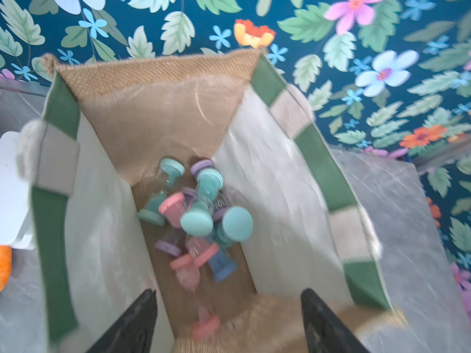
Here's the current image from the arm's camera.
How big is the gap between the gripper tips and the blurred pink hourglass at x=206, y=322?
~9.5 in

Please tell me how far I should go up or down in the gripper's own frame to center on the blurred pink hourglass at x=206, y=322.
down 8.3 in

